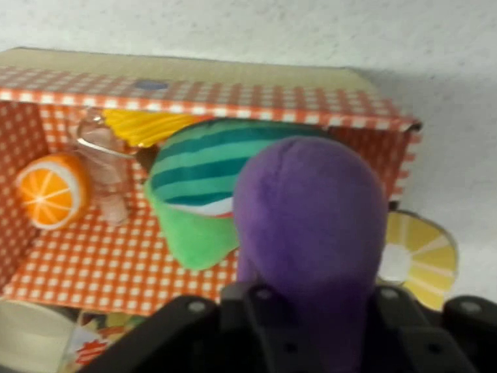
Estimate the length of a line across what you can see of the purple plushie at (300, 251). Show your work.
Real size ≈ 3.9 cm
Endpoints: (239, 240), (378, 267)
Apparent size = √((378 − 239)² + (267 − 240)²) = 142 px
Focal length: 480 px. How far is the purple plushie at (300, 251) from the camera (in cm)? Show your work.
Depth = focal length × real size / apparent size = 480 × 3.9 / 142 = 13.2 cm
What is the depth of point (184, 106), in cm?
22.2
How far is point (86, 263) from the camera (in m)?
0.370
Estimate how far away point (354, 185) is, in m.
0.132
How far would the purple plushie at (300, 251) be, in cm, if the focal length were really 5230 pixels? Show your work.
Depth = focal length × real size / apparent size = 5230 × 3.9 / 142 = 143.6 cm
